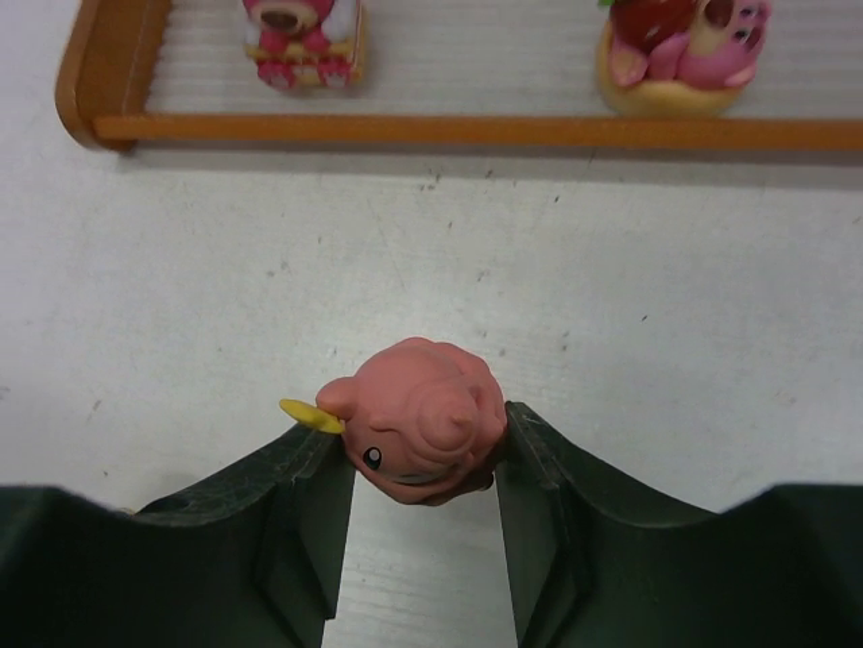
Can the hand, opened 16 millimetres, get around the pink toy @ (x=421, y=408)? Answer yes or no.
no
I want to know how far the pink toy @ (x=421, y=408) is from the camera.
~91 millimetres
